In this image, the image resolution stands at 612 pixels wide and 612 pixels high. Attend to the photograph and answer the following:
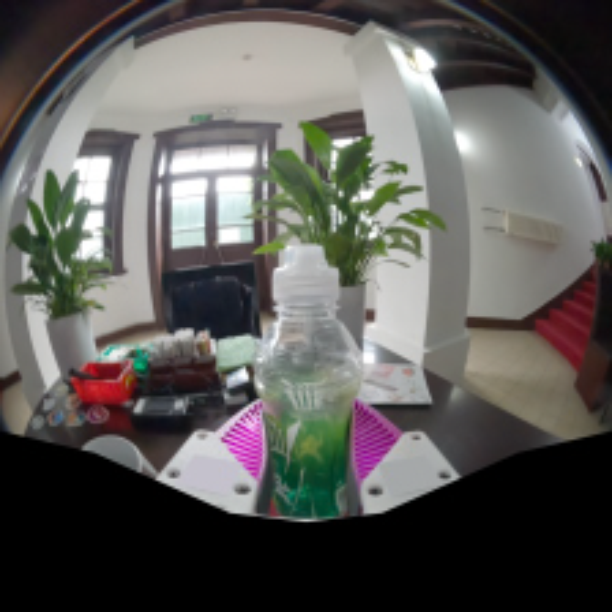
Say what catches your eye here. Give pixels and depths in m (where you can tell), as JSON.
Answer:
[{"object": "potted plant", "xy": [56, 252]}, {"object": "white pillar", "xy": [424, 206]}, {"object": "red staircase", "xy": [580, 315]}, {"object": "dark-framed door", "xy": [214, 206], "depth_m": 3.135}, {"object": "clear plastic water bottle", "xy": [307, 383]}, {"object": "dark table", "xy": [465, 416], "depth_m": 0.270}]

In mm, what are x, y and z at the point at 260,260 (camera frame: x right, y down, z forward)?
(-704, -661, 3522)

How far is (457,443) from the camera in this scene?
222 mm

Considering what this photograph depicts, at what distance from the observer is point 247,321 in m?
0.912

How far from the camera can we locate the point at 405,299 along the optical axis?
1186 mm

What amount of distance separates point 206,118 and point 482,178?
159.83 inches

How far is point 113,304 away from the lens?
2583 millimetres

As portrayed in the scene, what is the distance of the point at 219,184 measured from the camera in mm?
3081

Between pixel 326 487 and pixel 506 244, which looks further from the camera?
pixel 506 244

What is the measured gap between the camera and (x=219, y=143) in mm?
2858

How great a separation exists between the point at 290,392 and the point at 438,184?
1254 millimetres

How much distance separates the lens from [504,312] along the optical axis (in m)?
2.481

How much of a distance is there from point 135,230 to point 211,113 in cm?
207.6

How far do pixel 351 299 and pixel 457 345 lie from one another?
1.046 meters

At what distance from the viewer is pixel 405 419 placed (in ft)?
0.975

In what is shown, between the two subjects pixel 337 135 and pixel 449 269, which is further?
pixel 337 135

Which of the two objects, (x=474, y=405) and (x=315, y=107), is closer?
(x=474, y=405)

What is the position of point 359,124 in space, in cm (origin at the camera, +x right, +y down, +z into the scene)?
(76.2, -265.5, 269.4)
